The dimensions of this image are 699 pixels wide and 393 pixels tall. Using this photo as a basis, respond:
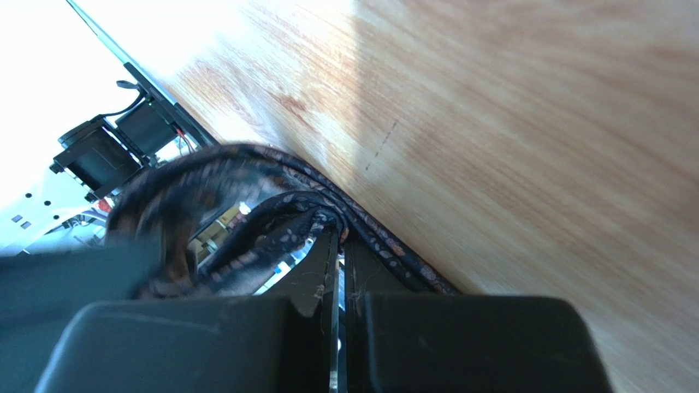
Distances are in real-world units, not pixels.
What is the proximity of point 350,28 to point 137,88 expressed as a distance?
0.530m

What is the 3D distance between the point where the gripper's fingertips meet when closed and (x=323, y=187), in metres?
0.024

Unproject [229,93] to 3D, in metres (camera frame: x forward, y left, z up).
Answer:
(0.160, 0.053, 0.046)

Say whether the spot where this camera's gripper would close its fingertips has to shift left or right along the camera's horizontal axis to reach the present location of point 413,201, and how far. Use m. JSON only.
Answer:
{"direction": "right", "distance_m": 0.018}

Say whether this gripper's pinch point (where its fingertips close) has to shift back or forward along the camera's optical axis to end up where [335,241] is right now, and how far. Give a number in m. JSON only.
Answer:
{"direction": "back", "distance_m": 0.026}

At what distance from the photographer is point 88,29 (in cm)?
66.5

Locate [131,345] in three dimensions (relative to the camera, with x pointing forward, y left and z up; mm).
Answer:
(31, 19, -14)

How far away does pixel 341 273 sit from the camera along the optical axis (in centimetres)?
9.6

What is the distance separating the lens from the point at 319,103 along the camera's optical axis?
0.298ft

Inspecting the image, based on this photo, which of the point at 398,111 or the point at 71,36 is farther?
the point at 71,36

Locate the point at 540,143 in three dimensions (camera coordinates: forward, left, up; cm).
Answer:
(4.5, -2.5, 0.7)

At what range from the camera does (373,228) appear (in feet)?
0.407

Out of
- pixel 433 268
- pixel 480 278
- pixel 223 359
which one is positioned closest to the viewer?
pixel 223 359

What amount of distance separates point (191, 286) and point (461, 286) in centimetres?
10.3

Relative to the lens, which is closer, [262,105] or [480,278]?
[480,278]

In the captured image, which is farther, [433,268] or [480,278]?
[433,268]

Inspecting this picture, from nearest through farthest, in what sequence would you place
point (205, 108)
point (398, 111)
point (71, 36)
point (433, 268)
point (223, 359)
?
point (223, 359)
point (398, 111)
point (433, 268)
point (205, 108)
point (71, 36)

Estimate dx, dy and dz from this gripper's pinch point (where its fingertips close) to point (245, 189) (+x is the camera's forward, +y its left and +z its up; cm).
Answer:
(1.2, 4.5, 2.0)

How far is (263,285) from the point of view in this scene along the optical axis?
0.138 m

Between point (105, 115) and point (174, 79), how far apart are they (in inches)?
9.81

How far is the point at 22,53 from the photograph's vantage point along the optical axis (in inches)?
25.19

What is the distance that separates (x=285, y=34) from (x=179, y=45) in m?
0.120

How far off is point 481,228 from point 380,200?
0.130 feet

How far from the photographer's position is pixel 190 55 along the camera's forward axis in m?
0.166

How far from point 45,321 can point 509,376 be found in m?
0.146

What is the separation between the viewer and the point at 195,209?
157 millimetres

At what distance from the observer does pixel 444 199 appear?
0.248ft
